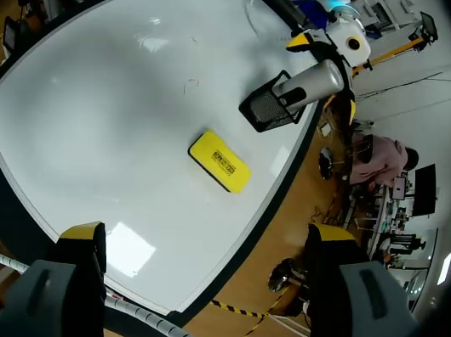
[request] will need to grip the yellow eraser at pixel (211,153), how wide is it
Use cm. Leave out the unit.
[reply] 5.1
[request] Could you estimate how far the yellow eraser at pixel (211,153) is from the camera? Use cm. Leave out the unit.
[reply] 27.9
